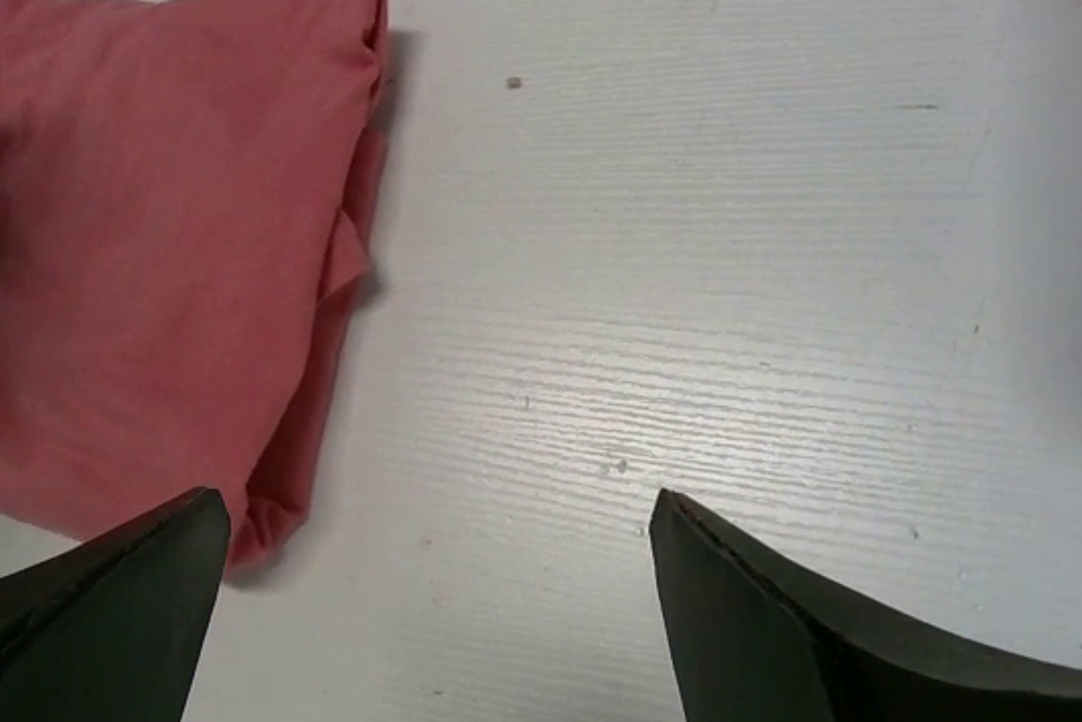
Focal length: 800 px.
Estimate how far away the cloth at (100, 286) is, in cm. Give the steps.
True size ≈ 23.1 cm
Edge pixels: (44, 526), (167, 3)
Apparent size = sqrt((167 - 44)^2 + (526 - 3)^2) = 537 px
Distance = focal length * true size / apparent size = 800 * 23.1 / 537 = 34.4 cm
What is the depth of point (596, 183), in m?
0.291
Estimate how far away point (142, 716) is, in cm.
11.3
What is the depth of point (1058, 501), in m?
0.225
